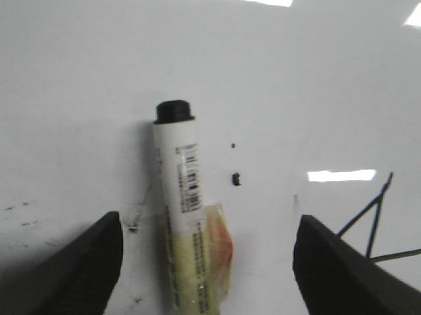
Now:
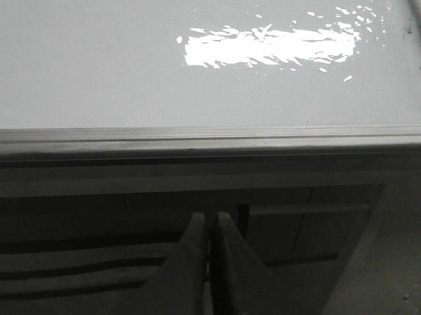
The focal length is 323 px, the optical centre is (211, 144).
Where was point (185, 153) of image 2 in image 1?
out of view
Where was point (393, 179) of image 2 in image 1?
out of view
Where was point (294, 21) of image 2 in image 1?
out of view
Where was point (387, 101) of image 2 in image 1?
out of view
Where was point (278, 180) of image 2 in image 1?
out of view
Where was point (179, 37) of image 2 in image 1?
out of view
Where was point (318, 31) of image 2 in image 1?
out of view
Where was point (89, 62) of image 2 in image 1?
out of view
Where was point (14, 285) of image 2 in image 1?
out of view
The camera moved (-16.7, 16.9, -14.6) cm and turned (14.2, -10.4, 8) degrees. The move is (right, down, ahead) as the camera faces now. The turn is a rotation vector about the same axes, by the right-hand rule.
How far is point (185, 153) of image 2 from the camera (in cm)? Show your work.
Same point in image 1: out of view, so can't triangulate
Depth: about 23.9 cm
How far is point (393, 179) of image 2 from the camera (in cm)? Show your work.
Same point in image 1: out of view, so can't triangulate
Depth: about 32.5 cm
